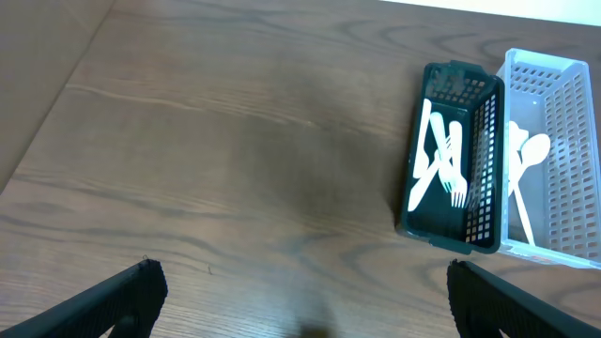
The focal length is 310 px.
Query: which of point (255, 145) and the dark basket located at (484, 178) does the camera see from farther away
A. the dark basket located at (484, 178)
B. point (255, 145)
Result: B. point (255, 145)
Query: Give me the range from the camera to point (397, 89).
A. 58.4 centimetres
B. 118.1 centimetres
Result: A. 58.4 centimetres
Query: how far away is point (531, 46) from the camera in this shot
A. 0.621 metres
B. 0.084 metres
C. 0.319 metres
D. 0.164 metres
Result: A. 0.621 metres
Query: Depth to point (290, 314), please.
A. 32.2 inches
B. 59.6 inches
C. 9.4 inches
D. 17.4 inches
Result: D. 17.4 inches
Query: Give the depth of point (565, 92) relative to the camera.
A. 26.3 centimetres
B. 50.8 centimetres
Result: B. 50.8 centimetres
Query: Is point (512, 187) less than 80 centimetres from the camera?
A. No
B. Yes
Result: B. Yes
